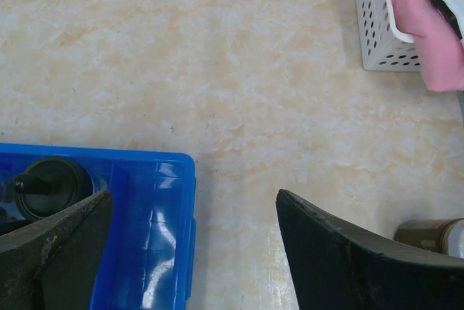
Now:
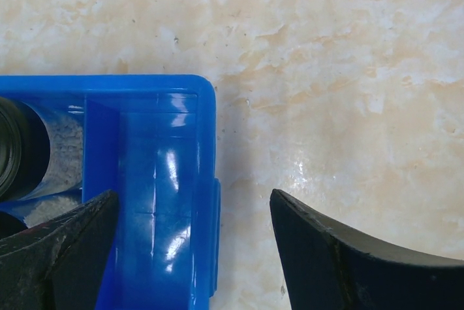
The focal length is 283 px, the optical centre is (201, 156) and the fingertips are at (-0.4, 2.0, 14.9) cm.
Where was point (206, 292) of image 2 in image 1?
[183, 298]
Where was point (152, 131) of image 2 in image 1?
[151, 189]
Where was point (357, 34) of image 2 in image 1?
[289, 132]
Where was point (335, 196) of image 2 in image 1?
[277, 239]
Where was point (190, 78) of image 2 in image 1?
[180, 155]
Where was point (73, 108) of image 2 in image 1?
[102, 169]
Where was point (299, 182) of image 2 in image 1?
[252, 228]
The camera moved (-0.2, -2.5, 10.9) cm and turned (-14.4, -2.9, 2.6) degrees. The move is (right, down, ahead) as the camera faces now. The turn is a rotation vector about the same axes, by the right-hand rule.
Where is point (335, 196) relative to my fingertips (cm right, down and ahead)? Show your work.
In image 1: (277, 239)
Lens distortion: small
Without the rotation = (277, 239) rotated by (14.4, 2.9, -2.6) degrees = (291, 163)
Shift in x = 291 − 335 = -44 px
Pixels from centre = 291 − 201 = 90 px
Depth = (focal length × move right − pixels from centre × move ahead) ÷ shift = (283 × (-0.2) − 90 × 10.9) ÷ (-44) = (-56.6 − 981) ÷ (-44) = -1037.6 ÷ (-44) = 23.6 cm
Right of the camera = (x − centre x) × depth ÷ focal length = (335 − 201) × 23.6 ÷ 283 = 11.2 cm
Down from the camera = (y − centre y) × depth ÷ focal length = (196 − 156) × 23.6 ÷ 283 = 3.3 cm
From the fingertips = (right, down, depth) − fingertips = (11.2, 3.3, 23.6) − (-0.4, 2.0, 14.9) = (11.6, 1.3, 8.7) cm
Between the fingers? no
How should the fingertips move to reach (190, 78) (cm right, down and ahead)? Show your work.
In image 1: (180, 155)
Lens distortion: small
Without the rotation = (180, 155) rotated by (14.4, 2.9, -2.6) degrees = (192, 83)
Shift in y = 83 − 78 = 5 px, too small to triangulate
Depth by eye ≈ 16.5 cm
Right of the camera = (x − centre x) × depth ÷ focal length = (190 − 201) × 16.5 ÷ 283 = -0.6 cm
Down from the camera = (y − centre y) × depth ÷ focal length = (78 − 156) × 16.5 ÷ 283 = -4.5 cm
From the fingertips = (right, down, depth) − fingertips = (-0.6, -4.5, 16.5) − (-0.4, 2.0, 14.9) = (-0.2, -6.5, 1.6) cm
Between the fingers? no
